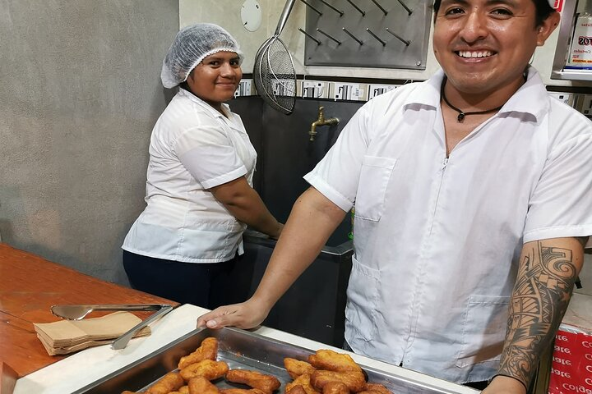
The fried yuca snack at (333,361): how wide (m)? Reply in plain English.
Answer:
Somewhere near 0.03 m.
Could you figure out which of the woman in white shirt and the black cord necklace is farther away? Reply in plain English.
Answer:
The woman in white shirt lies farther out.
What's the distance between the brown paper napkin at (85,332) and the fried yuca snack at (333,361) (m)? Reply in plain English.
Answer:
Somewhere around 0.48 m.
Need the brown paper napkin at (85,332)'s length. (in m) Reply in plain English.
Answer:
Roughly 0.21 m.
